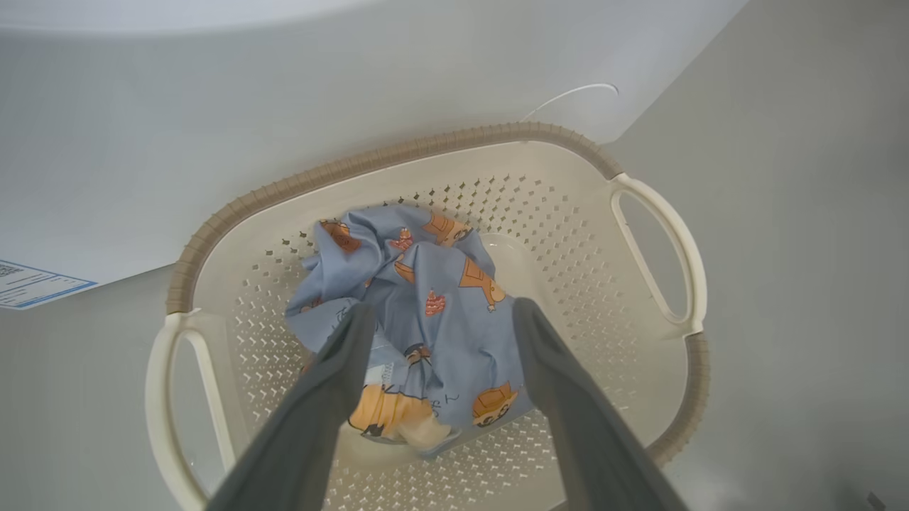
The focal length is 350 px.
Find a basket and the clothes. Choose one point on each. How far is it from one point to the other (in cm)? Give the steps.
Basket: pixel (398, 152), depth ≈ 22.1 cm
Clothes: pixel (420, 284), depth ≈ 22.7 cm
Offset in the image plane ≈ 8.5 cm
Depth offset = 22.7 - 22.1 = 0.6 cm
Distance = sqrt(offset in the image plane^2 + depth offset^2) = sqrt(8.5^2 + 0.6^2) = 8.5 cm
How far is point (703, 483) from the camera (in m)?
0.305
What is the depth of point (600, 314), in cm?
26.8
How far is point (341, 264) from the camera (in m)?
0.218
